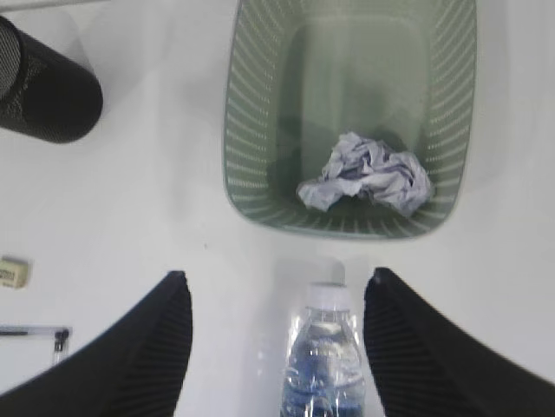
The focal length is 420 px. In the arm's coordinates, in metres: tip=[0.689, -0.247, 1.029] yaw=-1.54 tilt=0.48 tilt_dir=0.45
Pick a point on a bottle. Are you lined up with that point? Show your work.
Bottle: at (324, 380)
Going straight down, the gripper lands at: (321, 231)
Error right in the image ≈ 0.000 m
Error up in the image ≈ -0.104 m
Image right, in the arm's axes = (cos(yaw), sin(yaw)) = (cos(-1.54), sin(-1.54)) = (0.031, -1.000)
Image up, in the arm's axes = (-sin(yaw), cos(yaw)) = (1.000, 0.031)
Move = error right * image right + error up * image up = 0.000 * (0.031, -1.000) + (-0.104) * (1.000, 0.031) = (-0.104, -0.003) m
Goal = tip + move = (0.689, -0.247) + (-0.104, -0.003) = (0.585, -0.250) m
Distance to move = sqrt((-0.104)^2 + (-0.003)^2) = 0.104 m
Lined up (within 0.02 m)? 0.104 >= 0.02, so no
